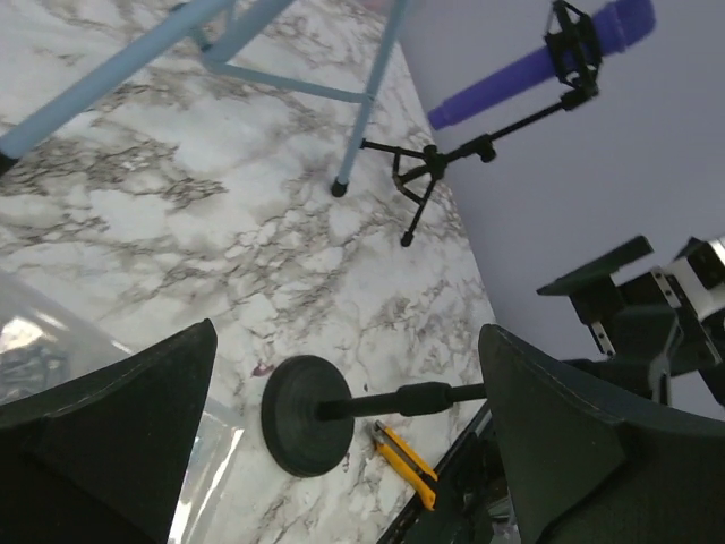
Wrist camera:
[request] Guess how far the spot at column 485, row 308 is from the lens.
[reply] The z-distance from the camera to the spot at column 485, row 308 is 844 millimeters.
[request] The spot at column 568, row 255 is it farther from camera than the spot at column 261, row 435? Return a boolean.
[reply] true
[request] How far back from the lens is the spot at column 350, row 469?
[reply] The estimated depth of the spot at column 350, row 469 from the camera is 445 millimeters.
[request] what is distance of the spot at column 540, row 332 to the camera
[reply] From the viewpoint of this photo, the spot at column 540, row 332 is 886 millimeters away.
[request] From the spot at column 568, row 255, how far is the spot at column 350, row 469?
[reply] Between the spot at column 568, row 255 and the spot at column 350, row 469, the distance is 599 millimeters.
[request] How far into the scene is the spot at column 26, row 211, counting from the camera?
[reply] Measured from the camera, the spot at column 26, row 211 is 280 millimeters away.
